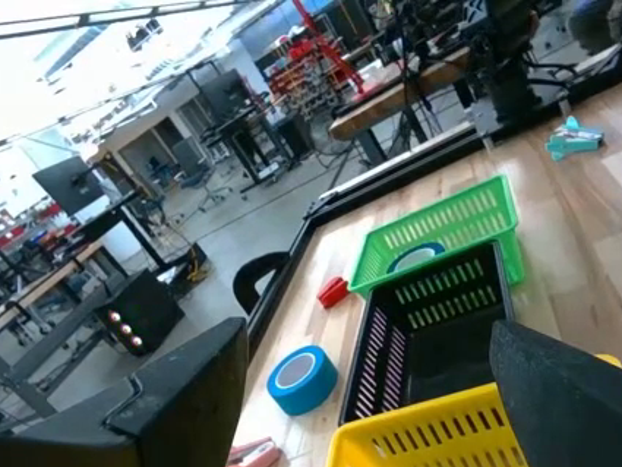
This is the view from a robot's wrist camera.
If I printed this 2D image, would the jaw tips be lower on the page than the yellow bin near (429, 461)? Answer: no
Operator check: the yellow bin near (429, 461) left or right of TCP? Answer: right
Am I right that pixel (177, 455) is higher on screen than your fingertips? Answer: no
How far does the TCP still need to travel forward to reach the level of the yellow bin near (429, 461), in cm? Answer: ~11.9 cm
